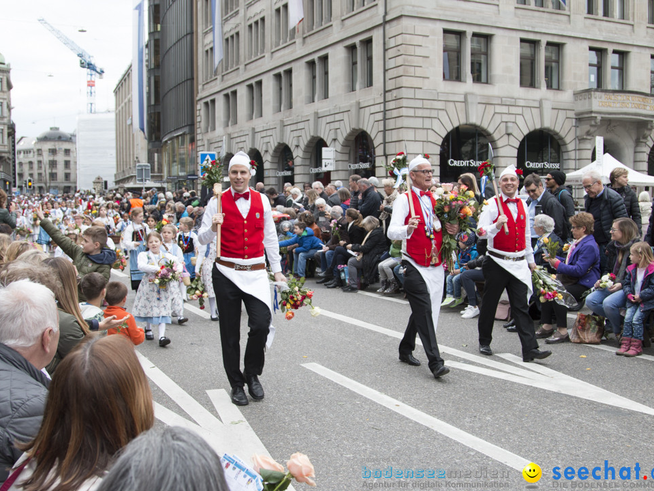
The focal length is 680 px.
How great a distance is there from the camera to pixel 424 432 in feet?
17.0

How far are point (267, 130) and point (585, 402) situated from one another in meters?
33.6

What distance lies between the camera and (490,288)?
7690 mm

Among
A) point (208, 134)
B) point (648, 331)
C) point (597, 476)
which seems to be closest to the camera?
point (597, 476)

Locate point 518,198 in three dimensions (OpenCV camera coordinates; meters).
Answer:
(2.17, -0.54, 7.74)

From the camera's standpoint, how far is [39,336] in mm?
2881

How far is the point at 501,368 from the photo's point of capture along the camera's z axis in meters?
7.21

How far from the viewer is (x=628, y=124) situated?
30.8 metres

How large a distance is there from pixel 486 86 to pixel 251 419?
80.7 feet

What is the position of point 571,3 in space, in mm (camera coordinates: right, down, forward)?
(10384, -10273, 28977)

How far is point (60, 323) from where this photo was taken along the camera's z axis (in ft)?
13.5

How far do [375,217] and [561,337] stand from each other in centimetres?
636

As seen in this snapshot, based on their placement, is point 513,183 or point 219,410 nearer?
point 219,410

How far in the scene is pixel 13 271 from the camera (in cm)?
441

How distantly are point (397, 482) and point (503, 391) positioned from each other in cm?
239

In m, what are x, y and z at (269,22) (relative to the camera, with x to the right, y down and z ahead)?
(-3.19, -12.37, 37.41)

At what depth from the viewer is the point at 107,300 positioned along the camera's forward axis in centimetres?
719

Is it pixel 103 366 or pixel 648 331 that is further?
pixel 648 331

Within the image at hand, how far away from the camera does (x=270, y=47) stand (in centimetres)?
3753

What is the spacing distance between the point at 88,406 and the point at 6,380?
70 centimetres

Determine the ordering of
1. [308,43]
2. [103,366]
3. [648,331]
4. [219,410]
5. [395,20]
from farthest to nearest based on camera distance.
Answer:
[308,43] > [395,20] > [648,331] > [219,410] > [103,366]

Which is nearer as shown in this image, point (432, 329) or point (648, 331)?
point (432, 329)

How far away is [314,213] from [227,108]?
29874mm
